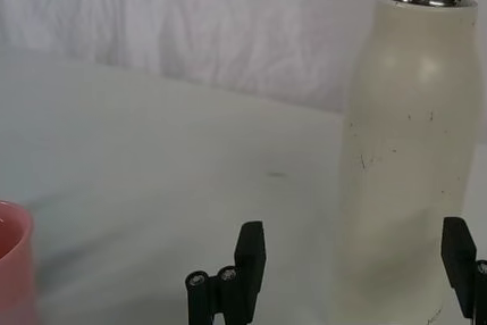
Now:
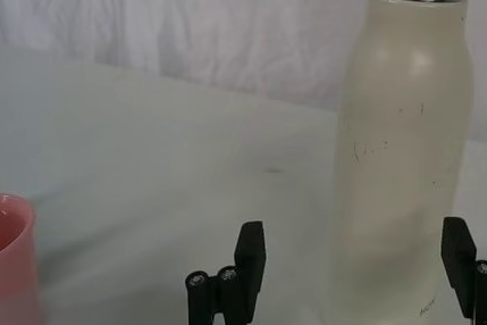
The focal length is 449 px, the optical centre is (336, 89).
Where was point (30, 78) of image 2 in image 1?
[29, 79]
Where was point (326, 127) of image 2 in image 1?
[328, 130]
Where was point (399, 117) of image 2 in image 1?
[407, 125]
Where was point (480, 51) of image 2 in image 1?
[484, 53]
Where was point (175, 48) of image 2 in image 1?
[176, 49]
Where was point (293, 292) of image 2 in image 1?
[296, 300]
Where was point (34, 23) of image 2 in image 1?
[34, 23]
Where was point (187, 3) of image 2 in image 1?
[188, 4]
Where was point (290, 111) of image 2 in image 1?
[291, 114]
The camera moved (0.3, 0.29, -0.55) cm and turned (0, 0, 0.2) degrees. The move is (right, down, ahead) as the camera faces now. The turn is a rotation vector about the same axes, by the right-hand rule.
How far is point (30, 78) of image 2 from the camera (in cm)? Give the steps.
Same point in image 1: (29, 79)
Lens distortion: small
Without the rotation = (29, 79) rotated by (0, 0, -0.2) degrees = (29, 80)
Disparity in y = 80 - 78 = 2 px, too small to triangulate
Estimated depth ≈ 63.2 cm
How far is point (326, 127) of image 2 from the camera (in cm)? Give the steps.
Same point in image 1: (328, 130)
Lens distortion: small
Without the rotation = (328, 130) rotated by (0, 0, -0.2) degrees = (328, 130)
Disparity in y = 130 - 127 = 3 px, too small to triangulate
Estimated depth ≈ 54.6 cm
